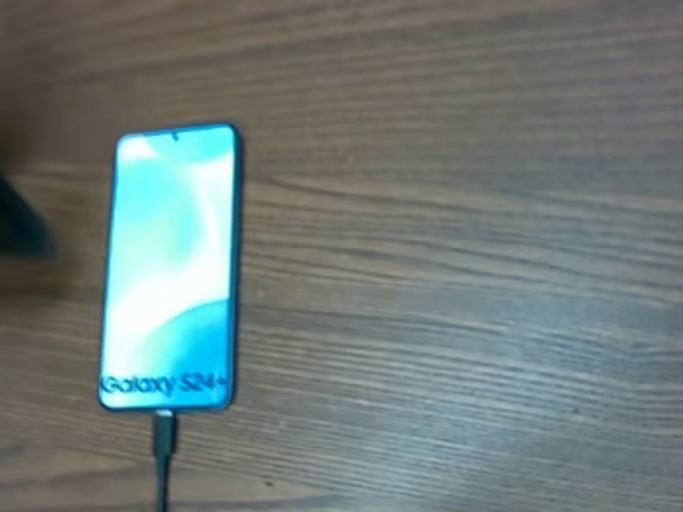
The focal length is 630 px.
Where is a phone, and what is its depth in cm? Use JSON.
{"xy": [171, 268], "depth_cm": 33.9}
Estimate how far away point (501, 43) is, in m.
0.34
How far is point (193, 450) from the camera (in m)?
0.33
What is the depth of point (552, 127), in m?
0.32
